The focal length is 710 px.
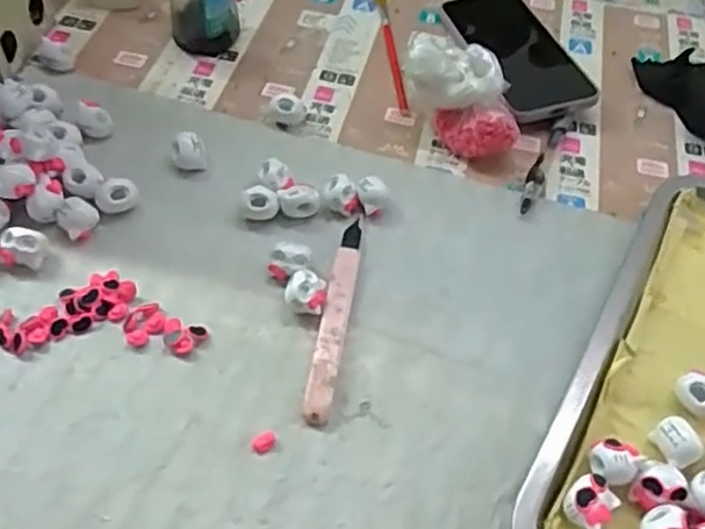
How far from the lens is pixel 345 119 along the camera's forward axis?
53.9 cm

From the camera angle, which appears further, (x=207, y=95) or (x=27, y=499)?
(x=207, y=95)

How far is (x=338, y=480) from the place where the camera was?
1.205ft

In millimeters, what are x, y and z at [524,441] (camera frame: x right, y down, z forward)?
(93, 95, 381)

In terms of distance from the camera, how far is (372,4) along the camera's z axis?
63.1cm

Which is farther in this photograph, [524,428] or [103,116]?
[103,116]

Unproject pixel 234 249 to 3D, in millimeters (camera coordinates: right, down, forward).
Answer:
(-74, -10, 452)

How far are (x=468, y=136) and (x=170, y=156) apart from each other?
0.208 m

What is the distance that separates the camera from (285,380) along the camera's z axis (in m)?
0.399

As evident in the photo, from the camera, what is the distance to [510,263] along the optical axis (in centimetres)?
46.0

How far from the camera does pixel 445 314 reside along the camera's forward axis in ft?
1.422

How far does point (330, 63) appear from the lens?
1.895 feet

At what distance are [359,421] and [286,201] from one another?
152 millimetres

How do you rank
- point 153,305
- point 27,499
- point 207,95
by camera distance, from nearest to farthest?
1. point 27,499
2. point 153,305
3. point 207,95

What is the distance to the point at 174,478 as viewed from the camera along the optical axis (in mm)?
364

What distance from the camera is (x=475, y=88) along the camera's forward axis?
48.6cm

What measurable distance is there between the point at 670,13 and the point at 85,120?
524 millimetres

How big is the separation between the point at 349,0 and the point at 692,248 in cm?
36.3

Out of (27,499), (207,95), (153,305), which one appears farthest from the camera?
(207,95)

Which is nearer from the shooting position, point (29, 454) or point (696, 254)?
point (29, 454)

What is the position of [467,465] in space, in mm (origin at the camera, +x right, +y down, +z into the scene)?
(61, 105, 373)

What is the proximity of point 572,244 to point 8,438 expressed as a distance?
35.1 centimetres

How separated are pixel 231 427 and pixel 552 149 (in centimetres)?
30.4
